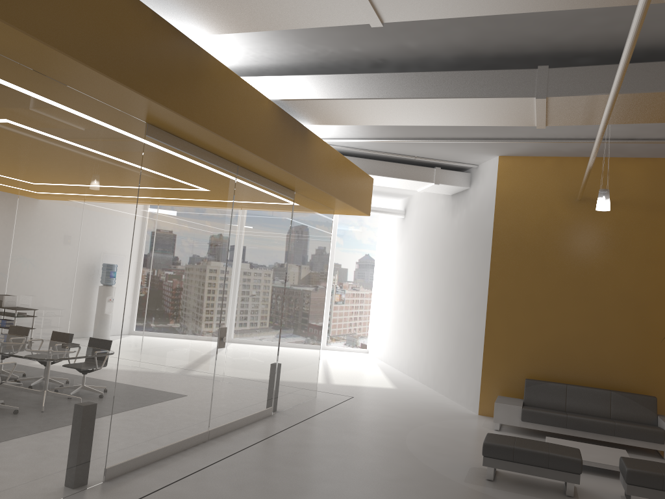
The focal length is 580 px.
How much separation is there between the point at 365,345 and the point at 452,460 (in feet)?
35.6

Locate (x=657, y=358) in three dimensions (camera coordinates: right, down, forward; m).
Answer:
(5.08, 1.71, 9.00)

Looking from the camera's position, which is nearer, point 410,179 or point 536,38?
point 536,38

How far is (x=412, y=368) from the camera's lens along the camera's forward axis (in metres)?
13.5

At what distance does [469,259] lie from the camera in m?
10.9

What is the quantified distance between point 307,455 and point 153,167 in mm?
3597

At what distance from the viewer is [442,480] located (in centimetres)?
613

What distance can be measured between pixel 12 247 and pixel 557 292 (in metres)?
8.18

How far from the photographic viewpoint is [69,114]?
4499mm

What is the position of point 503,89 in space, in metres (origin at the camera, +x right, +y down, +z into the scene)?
(1.75, -1.63, 5.87)

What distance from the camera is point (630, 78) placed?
5.48 m

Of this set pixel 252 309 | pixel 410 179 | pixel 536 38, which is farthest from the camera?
pixel 410 179

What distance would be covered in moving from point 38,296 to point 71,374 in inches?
29.9

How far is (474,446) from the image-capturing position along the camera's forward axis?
7.67 metres

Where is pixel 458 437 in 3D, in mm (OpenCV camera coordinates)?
(1776, 2644, 8099)

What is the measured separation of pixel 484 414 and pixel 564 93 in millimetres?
6000

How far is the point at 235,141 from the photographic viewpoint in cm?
591

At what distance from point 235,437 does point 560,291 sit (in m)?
5.82

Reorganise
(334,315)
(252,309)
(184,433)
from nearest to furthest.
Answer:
(184,433)
(252,309)
(334,315)

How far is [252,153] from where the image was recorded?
626 cm

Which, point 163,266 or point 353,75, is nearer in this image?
point 163,266

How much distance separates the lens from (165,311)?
5.84m

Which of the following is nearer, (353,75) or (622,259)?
(353,75)
